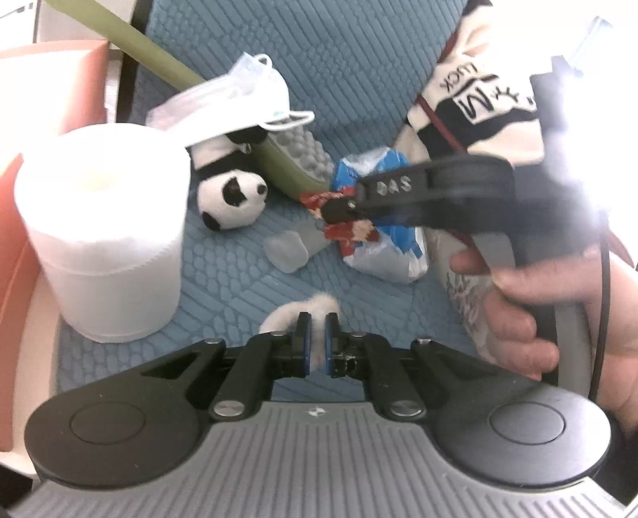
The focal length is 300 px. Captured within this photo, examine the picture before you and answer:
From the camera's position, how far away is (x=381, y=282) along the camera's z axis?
293 mm

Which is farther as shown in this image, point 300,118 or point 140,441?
point 300,118

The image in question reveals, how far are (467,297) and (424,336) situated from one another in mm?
81

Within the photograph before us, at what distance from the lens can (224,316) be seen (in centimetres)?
20.5

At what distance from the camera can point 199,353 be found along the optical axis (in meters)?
0.09

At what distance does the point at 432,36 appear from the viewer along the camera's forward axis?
0.29m

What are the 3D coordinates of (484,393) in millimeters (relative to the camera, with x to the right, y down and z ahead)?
(41, 35, 60)

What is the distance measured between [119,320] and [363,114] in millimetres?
362

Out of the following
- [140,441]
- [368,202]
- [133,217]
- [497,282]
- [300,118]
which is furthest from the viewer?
[300,118]

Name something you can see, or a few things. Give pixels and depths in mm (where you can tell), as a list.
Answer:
- blue cushion (359,80): 333 mm
- white fuzzy cord (301,307)

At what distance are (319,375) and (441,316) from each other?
6.36 inches

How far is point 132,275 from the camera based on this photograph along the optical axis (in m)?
0.12

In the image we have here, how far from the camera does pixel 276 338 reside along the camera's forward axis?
10.0cm

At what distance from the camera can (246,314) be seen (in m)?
0.21

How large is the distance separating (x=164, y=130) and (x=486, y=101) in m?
0.36

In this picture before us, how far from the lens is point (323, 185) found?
1.008ft

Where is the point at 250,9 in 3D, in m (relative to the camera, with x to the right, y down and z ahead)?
(-0.073, -0.255, 0.231)

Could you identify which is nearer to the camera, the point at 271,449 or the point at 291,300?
the point at 271,449
